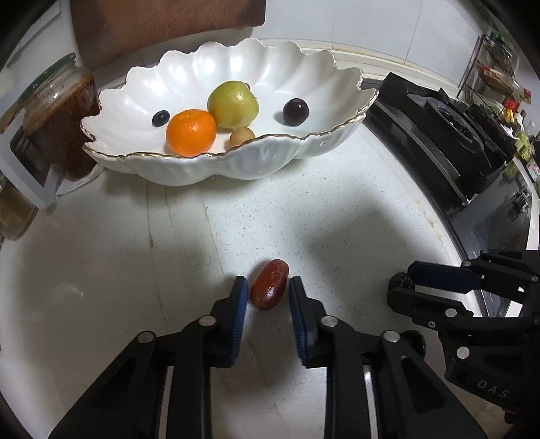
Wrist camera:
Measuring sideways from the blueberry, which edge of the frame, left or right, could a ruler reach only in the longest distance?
right

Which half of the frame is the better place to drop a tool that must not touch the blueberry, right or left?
right

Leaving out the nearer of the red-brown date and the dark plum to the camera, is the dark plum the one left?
yes

